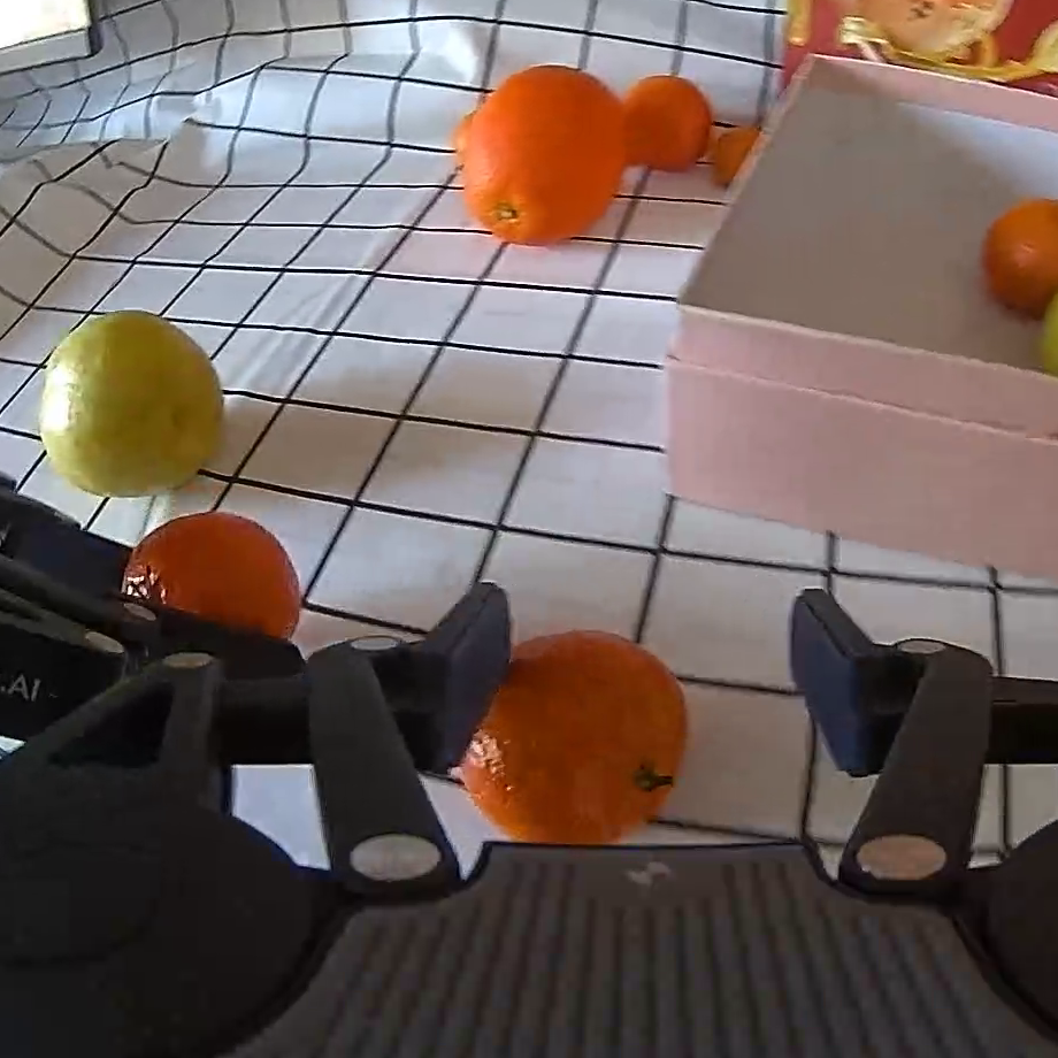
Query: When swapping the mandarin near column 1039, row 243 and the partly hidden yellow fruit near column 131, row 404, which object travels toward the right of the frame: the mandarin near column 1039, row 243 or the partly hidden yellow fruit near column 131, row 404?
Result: The partly hidden yellow fruit
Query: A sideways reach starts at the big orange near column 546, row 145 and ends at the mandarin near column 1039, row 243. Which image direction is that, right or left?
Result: Right
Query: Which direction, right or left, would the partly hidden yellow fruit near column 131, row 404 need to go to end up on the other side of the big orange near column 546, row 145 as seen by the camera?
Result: Right
